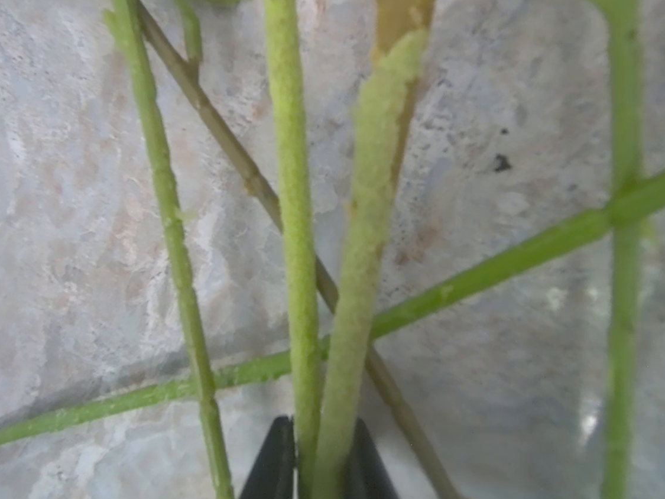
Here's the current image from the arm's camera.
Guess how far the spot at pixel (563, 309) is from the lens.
3.4 inches.
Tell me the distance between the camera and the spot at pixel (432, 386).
3.9 inches.
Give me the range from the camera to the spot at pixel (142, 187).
4.6 inches.
